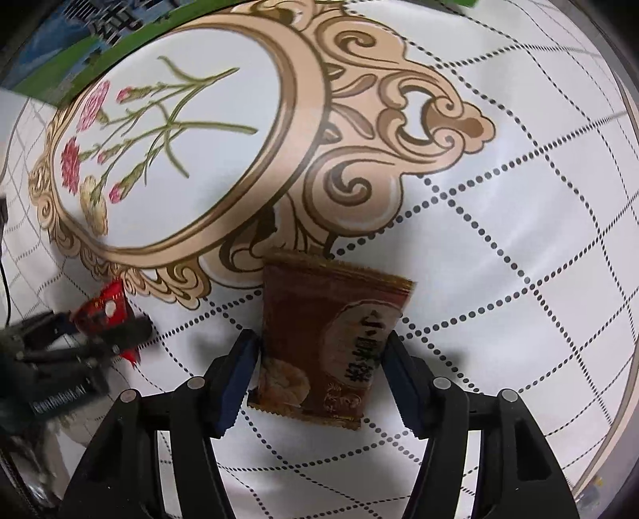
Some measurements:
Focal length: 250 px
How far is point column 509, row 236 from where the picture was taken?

8.0cm

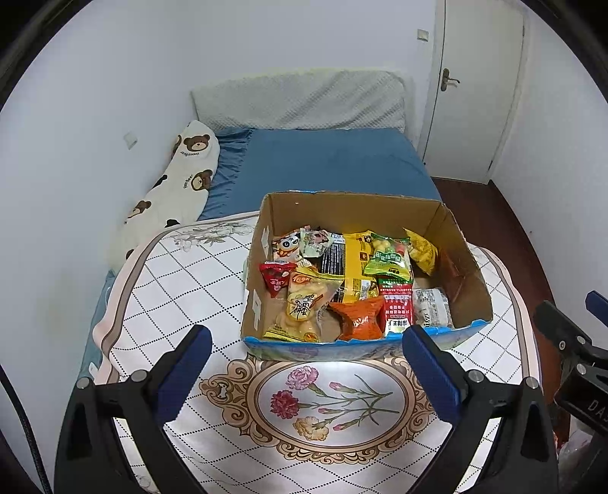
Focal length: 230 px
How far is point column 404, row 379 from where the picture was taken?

30.2cm

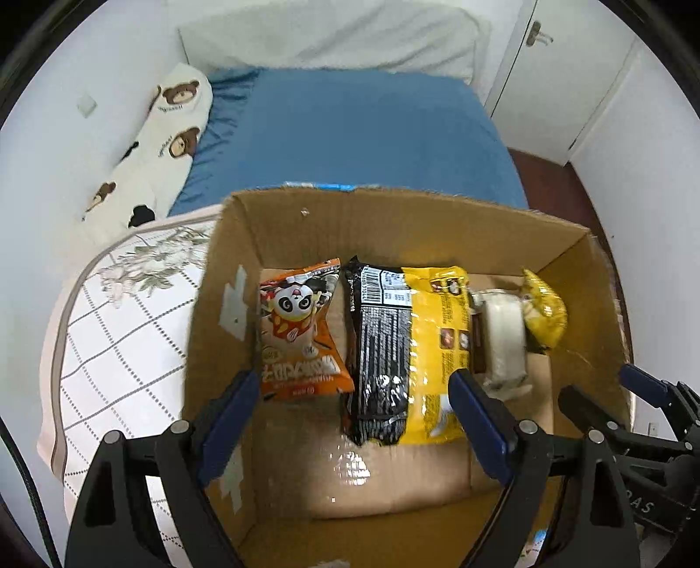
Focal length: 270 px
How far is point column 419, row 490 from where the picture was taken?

19.1cm

